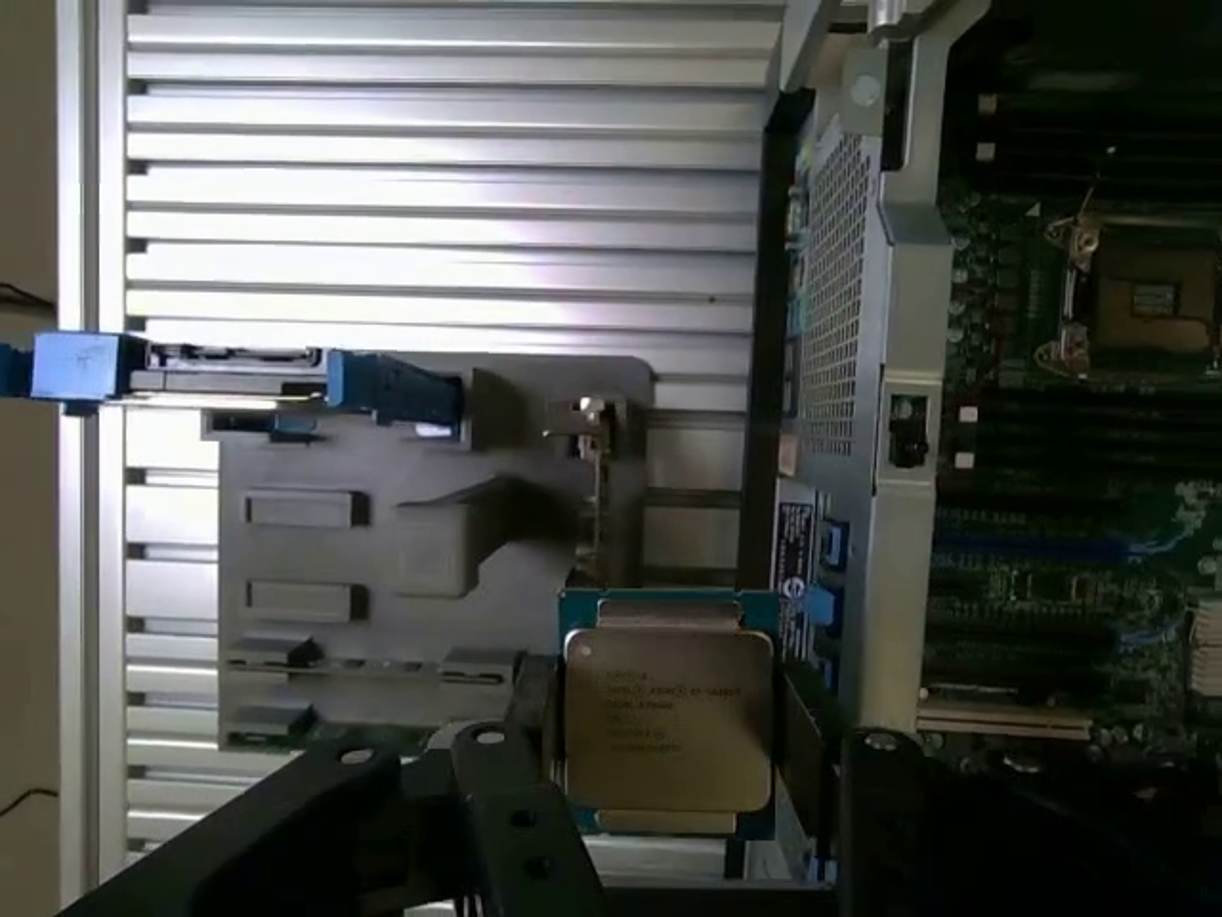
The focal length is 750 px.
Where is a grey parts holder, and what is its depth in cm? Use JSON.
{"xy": [468, 543], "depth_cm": 23.5}
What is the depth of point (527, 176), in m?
0.369
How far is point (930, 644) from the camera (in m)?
0.356
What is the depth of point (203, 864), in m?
0.077
